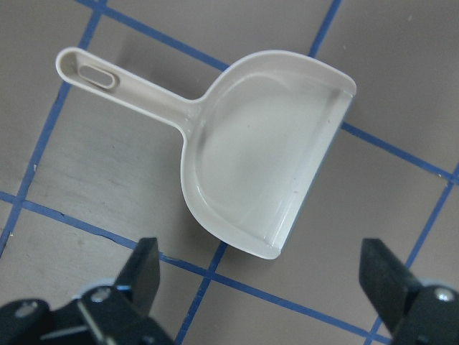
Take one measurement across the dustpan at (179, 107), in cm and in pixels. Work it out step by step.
Actual span ~ 31.0 cm
Edges: (61, 51), (315, 172)
Apparent span = sqrt((315 - 61)**2 + (172 - 51)**2) = 281 px
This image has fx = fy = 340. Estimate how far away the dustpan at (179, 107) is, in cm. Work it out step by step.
Distance from the camera = focal length * actual span / apparent span = 340 * 31.0 / 281 = 37.5 cm
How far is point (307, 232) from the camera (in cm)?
39.6
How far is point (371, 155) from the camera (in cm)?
39.5
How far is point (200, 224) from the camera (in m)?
0.387
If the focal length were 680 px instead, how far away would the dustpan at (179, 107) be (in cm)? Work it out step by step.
Distance from the camera = focal length * actual span / apparent span = 680 * 31.0 / 281 = 75.0 cm
